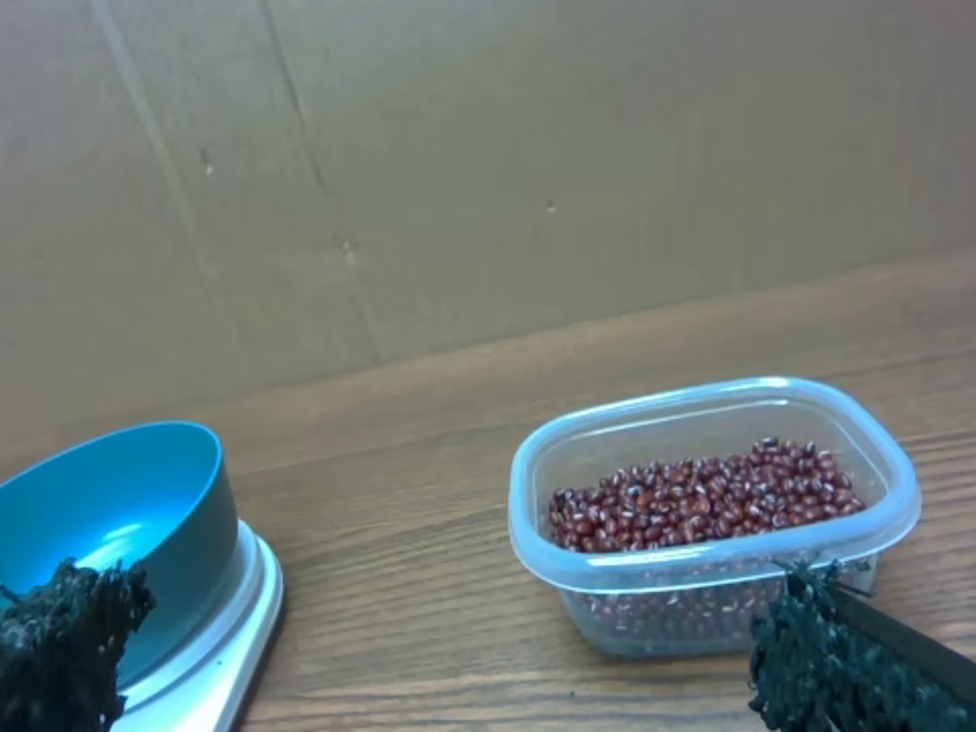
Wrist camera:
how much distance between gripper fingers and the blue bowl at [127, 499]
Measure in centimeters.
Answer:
The gap is 37.1 centimeters.
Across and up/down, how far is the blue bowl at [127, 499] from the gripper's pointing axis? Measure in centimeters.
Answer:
Shift 20.3 centimeters to the left and 17.2 centimeters down.
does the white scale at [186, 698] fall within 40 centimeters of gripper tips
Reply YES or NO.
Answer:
YES
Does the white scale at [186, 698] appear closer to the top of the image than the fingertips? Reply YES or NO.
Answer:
NO.
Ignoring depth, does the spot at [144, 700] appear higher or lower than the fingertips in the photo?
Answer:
In the photo, the spot at [144, 700] appears lower than the fingertips.
